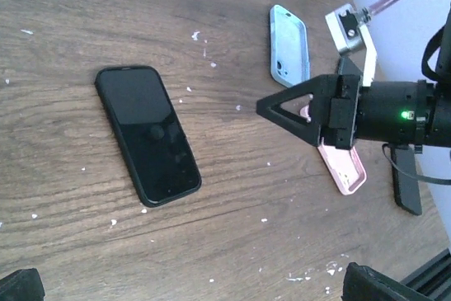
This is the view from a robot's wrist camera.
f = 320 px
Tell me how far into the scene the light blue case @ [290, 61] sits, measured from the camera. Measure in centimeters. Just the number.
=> 52.3
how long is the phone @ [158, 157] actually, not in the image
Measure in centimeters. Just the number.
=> 15.2
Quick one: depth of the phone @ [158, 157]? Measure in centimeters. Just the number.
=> 33.6
